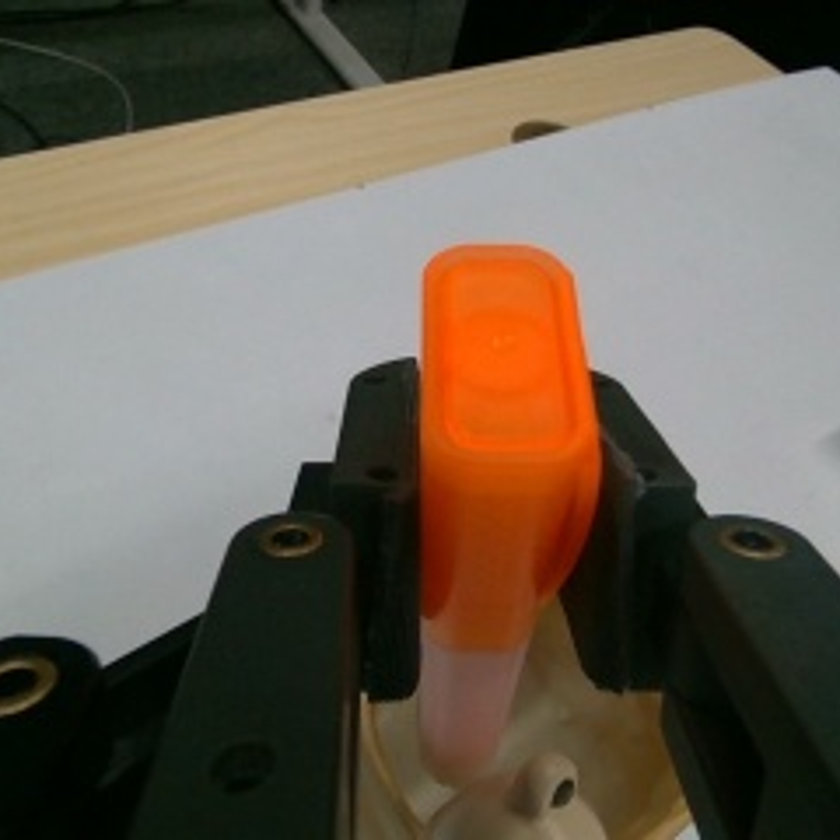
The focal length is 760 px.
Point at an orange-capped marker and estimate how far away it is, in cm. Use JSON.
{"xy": [495, 456], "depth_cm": 8.0}
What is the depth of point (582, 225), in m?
0.369
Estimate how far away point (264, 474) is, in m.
0.256
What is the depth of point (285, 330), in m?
0.295
